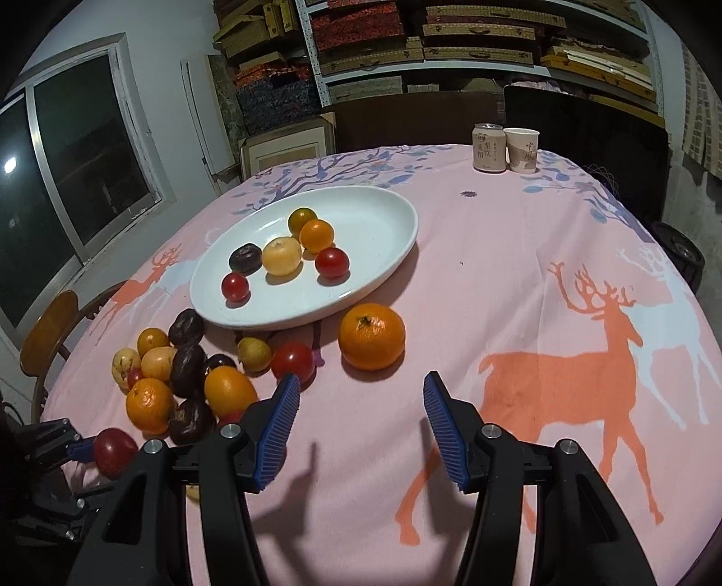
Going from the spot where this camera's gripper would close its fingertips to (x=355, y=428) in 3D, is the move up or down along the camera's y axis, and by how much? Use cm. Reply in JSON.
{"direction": "down", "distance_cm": 3.7}

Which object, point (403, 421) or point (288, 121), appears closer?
point (403, 421)

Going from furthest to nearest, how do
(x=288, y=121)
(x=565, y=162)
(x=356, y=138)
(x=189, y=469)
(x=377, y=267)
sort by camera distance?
(x=288, y=121)
(x=356, y=138)
(x=565, y=162)
(x=377, y=267)
(x=189, y=469)

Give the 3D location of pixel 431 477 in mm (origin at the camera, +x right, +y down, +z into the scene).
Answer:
(37, 91, 125)

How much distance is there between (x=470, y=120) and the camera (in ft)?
3.388

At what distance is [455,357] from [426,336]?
0.029 meters

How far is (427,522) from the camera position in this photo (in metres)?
0.108

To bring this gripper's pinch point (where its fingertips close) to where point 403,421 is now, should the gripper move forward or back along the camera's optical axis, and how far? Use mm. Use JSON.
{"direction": "forward", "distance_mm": 25}

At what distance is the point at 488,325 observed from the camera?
19.0cm

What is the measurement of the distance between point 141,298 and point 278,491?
0.381 m

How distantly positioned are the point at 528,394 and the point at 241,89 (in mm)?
2033

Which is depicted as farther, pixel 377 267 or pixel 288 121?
pixel 288 121

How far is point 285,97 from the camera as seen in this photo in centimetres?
125.6

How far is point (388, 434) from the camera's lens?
5.90 inches

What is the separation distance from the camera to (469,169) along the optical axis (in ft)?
1.500

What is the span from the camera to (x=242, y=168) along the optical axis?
146.6cm

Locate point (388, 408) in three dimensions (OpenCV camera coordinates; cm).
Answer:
(1.6, 6.2, 16.4)

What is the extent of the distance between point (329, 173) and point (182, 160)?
1.202 meters

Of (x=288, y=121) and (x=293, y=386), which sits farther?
(x=288, y=121)

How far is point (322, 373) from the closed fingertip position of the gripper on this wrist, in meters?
0.071

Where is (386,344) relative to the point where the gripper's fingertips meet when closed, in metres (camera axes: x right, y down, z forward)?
(0.013, -0.014, 0.039)

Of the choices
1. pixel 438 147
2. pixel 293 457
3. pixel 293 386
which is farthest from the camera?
pixel 438 147

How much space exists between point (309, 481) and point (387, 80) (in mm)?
1555

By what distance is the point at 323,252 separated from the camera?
0.247m

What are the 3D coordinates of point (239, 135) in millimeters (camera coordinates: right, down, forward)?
(-807, -1127, 1439)

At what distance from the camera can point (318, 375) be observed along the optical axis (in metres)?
0.192

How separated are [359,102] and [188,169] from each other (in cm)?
100.1
